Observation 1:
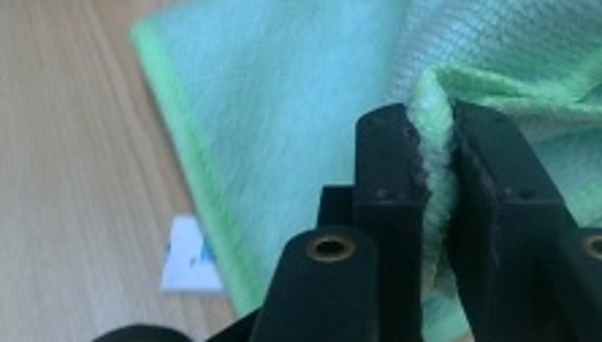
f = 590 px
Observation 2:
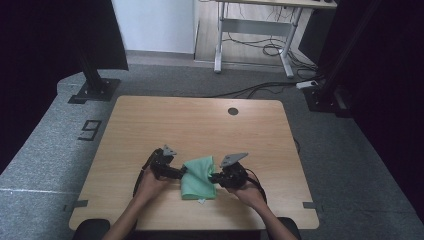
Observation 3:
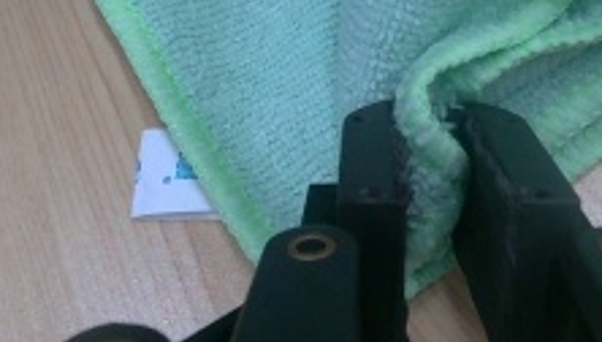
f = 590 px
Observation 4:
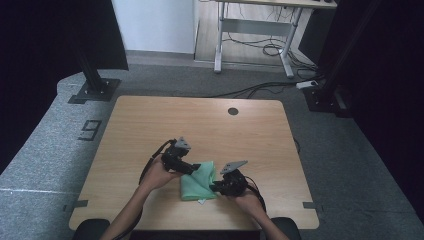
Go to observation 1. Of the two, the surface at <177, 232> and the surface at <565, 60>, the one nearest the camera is the surface at <565, 60>.
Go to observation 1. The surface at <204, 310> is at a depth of 16.1 centimetres.
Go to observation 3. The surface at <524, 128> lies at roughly 8.3 centimetres from the camera.
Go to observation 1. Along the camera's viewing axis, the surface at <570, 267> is 6.3 centimetres out.
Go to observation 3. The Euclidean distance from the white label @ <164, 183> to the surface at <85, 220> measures 2.0 centimetres.
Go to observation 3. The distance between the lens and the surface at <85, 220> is 14.3 centimetres.
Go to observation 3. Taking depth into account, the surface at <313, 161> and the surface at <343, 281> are 4.2 centimetres apart.
